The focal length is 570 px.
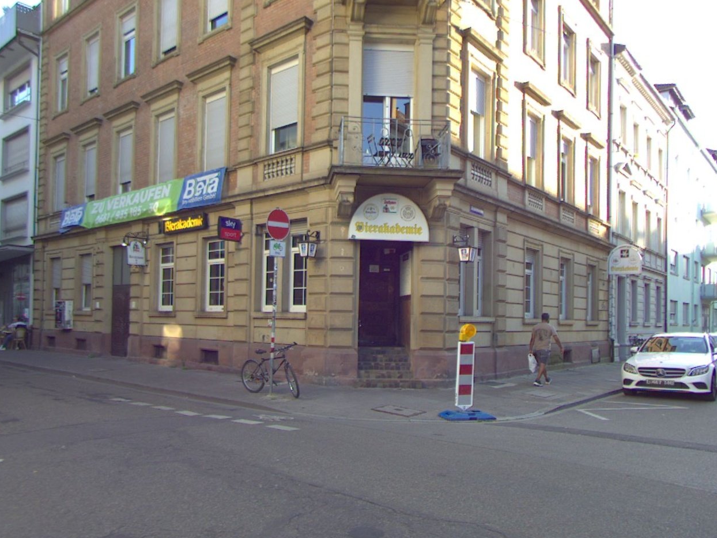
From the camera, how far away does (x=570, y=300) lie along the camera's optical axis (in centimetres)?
2019

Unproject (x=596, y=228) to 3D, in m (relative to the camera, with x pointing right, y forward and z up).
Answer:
(9.17, 22.75, 1.47)

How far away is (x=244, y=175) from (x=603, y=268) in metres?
15.3

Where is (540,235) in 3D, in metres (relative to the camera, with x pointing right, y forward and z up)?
(5.65, 18.20, 0.99)

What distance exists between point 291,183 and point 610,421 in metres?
8.06

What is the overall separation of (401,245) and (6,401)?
8.89 metres

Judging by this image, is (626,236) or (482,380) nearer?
(482,380)

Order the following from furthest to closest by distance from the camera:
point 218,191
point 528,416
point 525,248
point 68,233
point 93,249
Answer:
point 68,233 → point 93,249 → point 525,248 → point 218,191 → point 528,416

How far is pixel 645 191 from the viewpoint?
2899 cm

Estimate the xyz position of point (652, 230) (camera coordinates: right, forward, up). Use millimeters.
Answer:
(15569, 31467, 1887)

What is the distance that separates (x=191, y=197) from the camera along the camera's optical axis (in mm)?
15578

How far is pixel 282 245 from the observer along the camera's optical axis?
13807mm

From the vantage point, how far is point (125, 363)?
15899 mm

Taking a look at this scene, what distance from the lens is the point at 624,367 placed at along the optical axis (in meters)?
13.6

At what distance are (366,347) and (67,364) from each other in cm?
896

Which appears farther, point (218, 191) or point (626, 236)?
point (626, 236)

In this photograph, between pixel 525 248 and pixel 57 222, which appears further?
pixel 57 222

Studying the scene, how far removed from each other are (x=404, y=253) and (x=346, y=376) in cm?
323

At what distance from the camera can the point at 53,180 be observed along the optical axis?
22.4 metres

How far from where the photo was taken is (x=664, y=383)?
12885 millimetres

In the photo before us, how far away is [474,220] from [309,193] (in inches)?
172

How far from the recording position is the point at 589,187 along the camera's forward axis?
2266 cm

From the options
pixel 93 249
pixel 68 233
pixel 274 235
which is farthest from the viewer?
pixel 68 233
